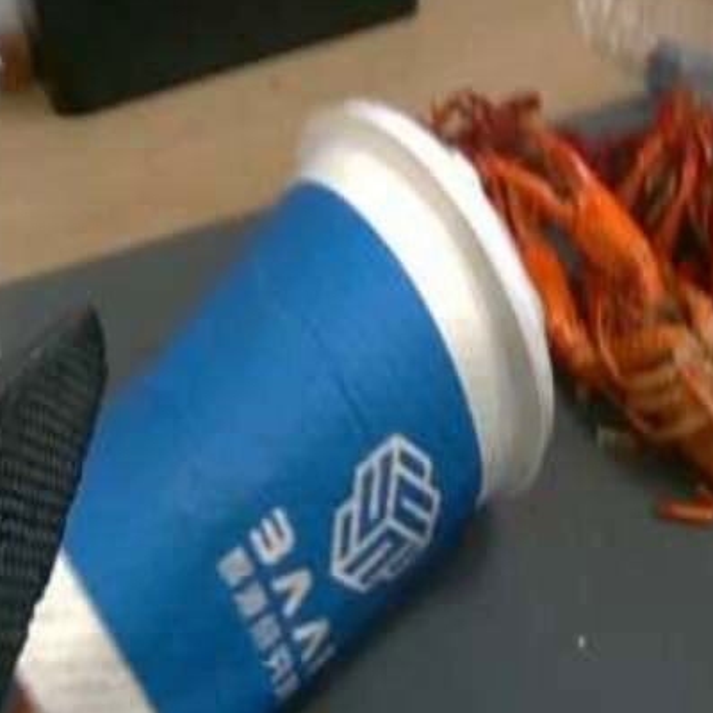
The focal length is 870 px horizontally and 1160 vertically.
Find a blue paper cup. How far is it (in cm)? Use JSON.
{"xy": [353, 394], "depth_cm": 18.5}
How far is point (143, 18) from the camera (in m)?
0.473
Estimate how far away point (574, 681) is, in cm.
20.7
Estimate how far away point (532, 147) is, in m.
0.331
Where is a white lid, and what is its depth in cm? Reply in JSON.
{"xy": [371, 154], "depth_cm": 20.4}
